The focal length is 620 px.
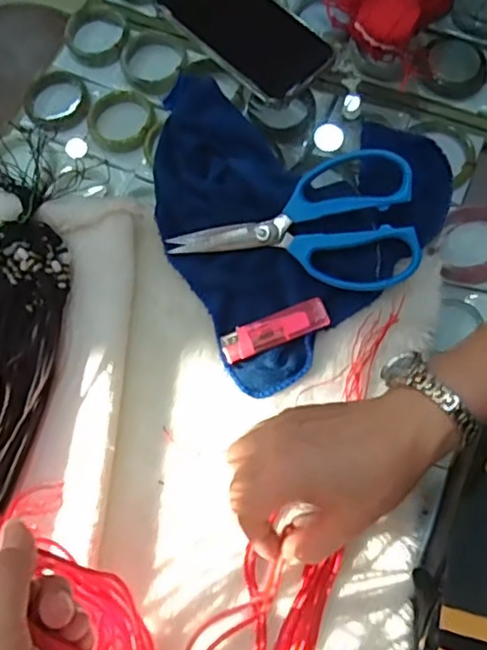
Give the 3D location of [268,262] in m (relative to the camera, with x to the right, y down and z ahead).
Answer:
(0.019, -0.048, 0.470)

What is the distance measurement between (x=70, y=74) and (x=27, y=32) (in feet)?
0.95

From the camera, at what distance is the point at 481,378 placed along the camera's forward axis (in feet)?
1.18

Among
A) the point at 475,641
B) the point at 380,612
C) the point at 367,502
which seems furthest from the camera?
the point at 380,612

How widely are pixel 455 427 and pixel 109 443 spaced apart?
22.6cm

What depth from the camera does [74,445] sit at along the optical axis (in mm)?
432

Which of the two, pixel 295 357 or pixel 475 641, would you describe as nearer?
pixel 475 641

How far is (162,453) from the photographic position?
0.44 meters

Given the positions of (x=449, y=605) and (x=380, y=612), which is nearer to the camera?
(x=449, y=605)

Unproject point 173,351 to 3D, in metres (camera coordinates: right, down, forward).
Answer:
(-0.051, 0.019, 0.458)

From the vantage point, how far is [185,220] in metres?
0.48

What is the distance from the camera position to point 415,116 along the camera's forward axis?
0.62 metres

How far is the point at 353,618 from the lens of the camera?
41.4cm

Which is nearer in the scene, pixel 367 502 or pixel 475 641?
pixel 475 641

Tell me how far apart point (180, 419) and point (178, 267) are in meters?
0.12

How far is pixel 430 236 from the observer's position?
0.48 metres

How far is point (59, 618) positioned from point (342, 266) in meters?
0.29

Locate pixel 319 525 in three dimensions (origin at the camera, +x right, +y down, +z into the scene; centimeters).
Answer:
(4.4, 11.3, 36.2)

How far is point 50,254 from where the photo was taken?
448 millimetres

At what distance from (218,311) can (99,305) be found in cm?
8.5

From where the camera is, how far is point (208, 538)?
42.6 cm

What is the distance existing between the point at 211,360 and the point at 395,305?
0.14m

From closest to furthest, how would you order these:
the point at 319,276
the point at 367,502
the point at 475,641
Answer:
1. the point at 475,641
2. the point at 367,502
3. the point at 319,276
